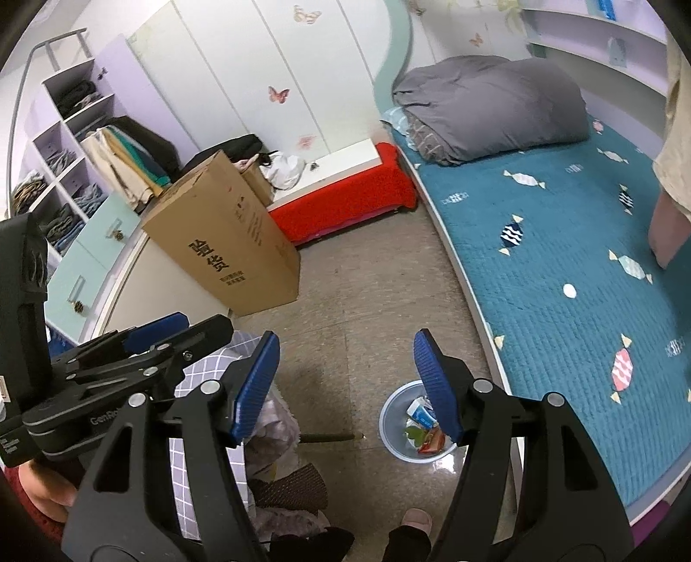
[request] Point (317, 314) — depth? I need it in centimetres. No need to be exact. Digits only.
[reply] 133
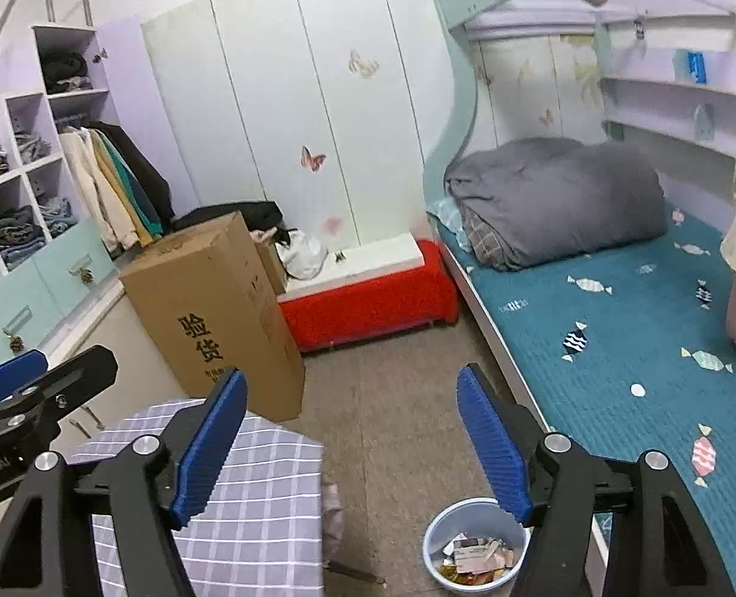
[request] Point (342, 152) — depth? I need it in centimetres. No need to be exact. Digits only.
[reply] 166
